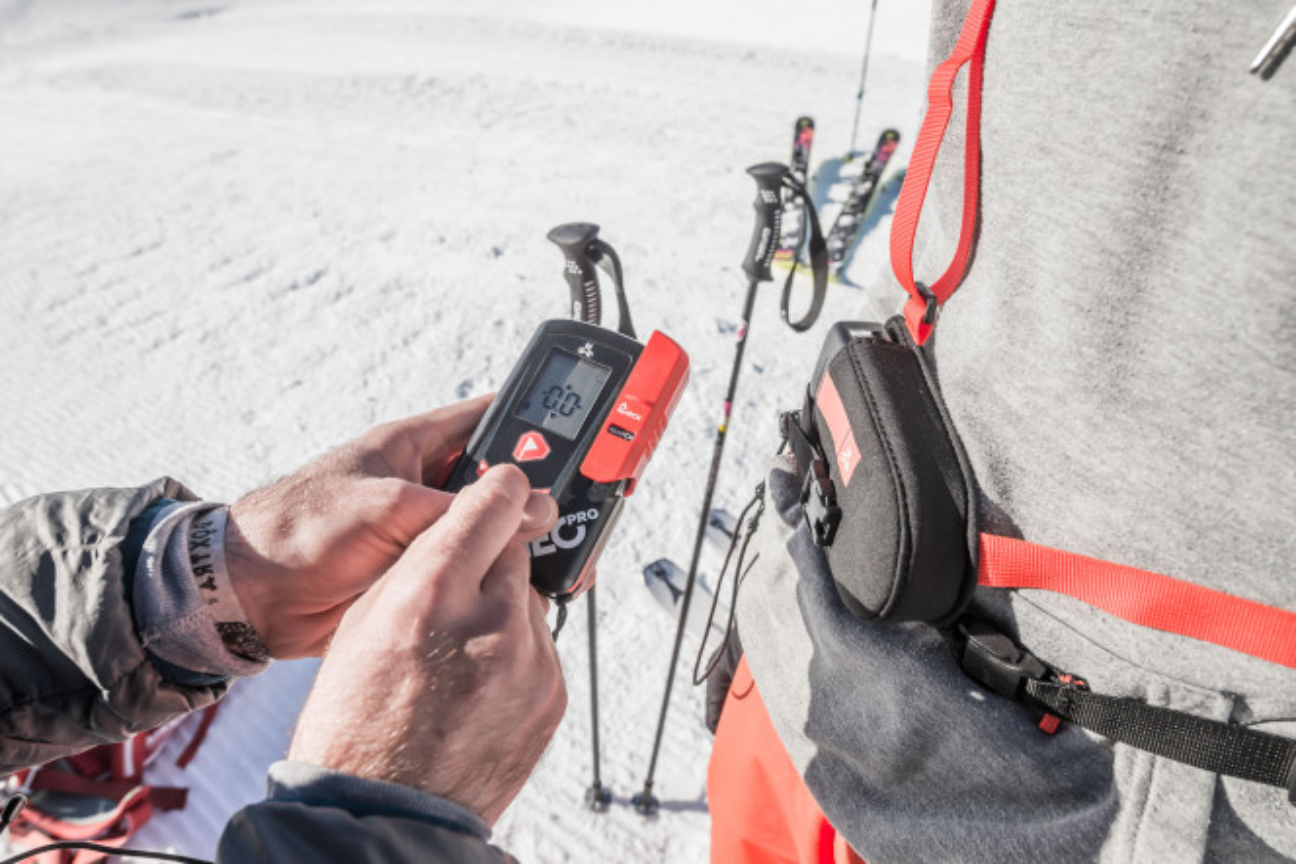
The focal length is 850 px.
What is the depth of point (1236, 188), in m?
0.287
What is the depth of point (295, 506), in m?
0.500
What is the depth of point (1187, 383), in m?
0.304
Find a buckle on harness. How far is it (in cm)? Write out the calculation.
Location: (812, 478)
Edges: (795, 412), (830, 545)
Apparent size = sqrt((830 - 795)^2 + (545 - 412)^2) = 138 px
Physical size ≈ 7.0 cm
Depth = focal length * physical size / apparent size = 850 * 7.0 / 138 = 43.1 cm
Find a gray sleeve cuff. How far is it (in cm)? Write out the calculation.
Location: (367, 796)
Edges: (270, 775), (488, 825)
Apparent size = sqrt((488 - 270)^2 + (825 - 775)^2) = 224 px
Physical size ≈ 8.8 cm
Depth = focal length * physical size / apparent size = 850 * 8.8 / 224 = 33.4 cm
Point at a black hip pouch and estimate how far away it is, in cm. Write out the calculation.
Location: (885, 478)
Edges: (850, 322), (920, 619)
Apparent size = sqrt((920 - 850)^2 + (619 - 322)^2) = 305 px
Physical size ≈ 13.9 cm
Depth = focal length * physical size / apparent size = 850 * 13.9 / 305 = 38.7 cm
